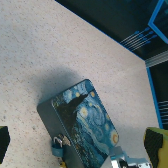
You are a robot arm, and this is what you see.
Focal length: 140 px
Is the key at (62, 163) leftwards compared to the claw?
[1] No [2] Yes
2
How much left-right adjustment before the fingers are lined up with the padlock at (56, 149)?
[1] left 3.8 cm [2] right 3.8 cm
1
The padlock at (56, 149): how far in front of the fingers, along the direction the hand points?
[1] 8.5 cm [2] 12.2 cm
2
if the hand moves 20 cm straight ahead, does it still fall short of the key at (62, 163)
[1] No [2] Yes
1
